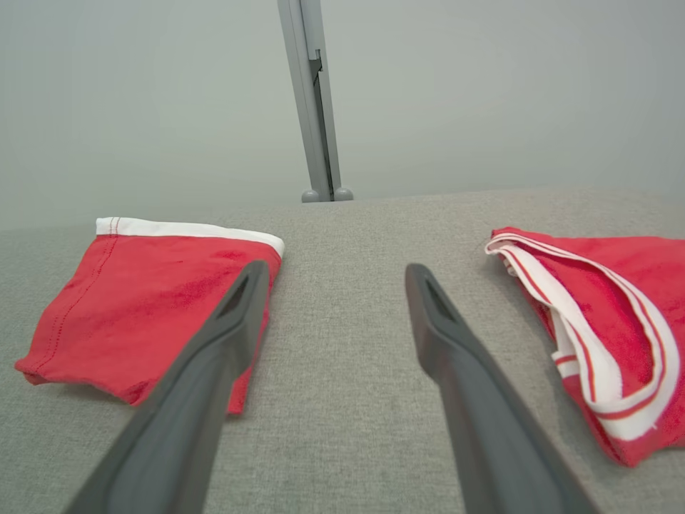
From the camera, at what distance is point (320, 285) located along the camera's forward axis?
290mm

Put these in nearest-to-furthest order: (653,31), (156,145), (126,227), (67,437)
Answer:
(67,437), (126,227), (653,31), (156,145)

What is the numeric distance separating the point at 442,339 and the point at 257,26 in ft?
2.109

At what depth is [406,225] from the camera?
1.182 feet

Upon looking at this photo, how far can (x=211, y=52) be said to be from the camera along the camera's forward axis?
589 millimetres

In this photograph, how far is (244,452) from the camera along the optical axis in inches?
7.49

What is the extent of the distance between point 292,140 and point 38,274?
45.4 cm

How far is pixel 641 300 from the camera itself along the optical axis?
209mm

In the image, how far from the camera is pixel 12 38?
0.597 meters

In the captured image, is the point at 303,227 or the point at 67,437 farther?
the point at 303,227

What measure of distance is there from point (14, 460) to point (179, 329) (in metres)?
0.122

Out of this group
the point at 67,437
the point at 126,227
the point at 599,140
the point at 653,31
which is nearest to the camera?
the point at 67,437

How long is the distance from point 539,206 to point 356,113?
1.249 feet

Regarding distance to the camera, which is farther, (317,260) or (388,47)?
(388,47)

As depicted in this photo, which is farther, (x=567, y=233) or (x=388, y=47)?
(x=388, y=47)

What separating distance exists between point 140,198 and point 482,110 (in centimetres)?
73.7

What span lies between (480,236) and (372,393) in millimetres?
192

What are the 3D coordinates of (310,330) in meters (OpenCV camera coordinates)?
(-0.023, 0.052, 0.252)

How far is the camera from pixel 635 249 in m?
0.253

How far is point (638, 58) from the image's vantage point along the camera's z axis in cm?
53.0

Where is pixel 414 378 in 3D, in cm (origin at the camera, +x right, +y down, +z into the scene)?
(4.3, 7.4, 21.3)

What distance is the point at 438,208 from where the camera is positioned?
388 mm

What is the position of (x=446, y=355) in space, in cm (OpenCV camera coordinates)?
(2.2, 2.1, 7.6)
